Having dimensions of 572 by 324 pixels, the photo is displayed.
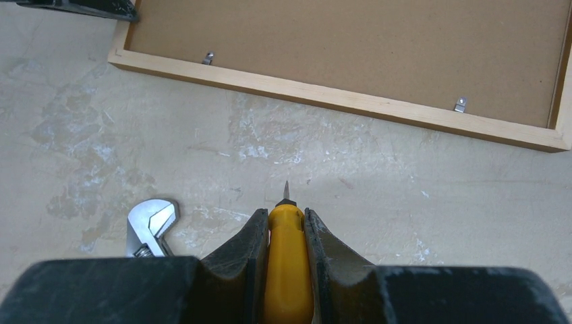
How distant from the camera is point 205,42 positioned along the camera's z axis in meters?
0.295

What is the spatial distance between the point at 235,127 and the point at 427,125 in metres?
0.184

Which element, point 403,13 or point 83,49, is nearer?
point 403,13

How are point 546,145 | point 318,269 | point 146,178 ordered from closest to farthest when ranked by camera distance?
point 318,269, point 546,145, point 146,178

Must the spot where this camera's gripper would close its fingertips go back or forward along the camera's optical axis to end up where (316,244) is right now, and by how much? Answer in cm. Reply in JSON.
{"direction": "back", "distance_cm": 4.9}

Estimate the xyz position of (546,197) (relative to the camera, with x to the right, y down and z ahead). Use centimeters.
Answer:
(23.0, 2.8, 26.0)

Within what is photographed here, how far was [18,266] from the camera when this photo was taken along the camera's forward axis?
31.1 cm

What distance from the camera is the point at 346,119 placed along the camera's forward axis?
0.283 metres

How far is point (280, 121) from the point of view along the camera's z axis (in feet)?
0.952

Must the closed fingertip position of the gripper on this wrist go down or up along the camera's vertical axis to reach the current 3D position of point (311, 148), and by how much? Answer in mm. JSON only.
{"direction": "up", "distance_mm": 43}

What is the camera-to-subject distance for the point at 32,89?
0.323m

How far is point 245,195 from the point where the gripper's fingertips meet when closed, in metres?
0.148

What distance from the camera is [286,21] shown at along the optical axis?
28.7 cm

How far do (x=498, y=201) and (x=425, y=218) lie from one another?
0.067 m

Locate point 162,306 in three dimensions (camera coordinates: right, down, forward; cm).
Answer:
(-1.6, 1.7, 3.6)

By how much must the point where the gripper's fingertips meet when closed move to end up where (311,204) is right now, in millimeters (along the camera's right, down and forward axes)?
(21, 10, 134)

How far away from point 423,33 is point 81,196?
38.3 centimetres

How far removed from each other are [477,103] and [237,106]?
22.6cm

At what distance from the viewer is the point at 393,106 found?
26.9 centimetres

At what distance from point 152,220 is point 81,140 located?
0.125 metres

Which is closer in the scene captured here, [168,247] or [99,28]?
[168,247]

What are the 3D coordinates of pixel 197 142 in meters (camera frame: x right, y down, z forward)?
(-0.096, -0.024, 0.298)

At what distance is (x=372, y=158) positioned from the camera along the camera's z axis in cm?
27.8

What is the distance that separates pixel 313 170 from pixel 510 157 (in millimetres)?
180

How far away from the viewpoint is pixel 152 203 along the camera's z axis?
286mm

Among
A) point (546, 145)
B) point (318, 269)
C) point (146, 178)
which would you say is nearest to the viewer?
point (318, 269)
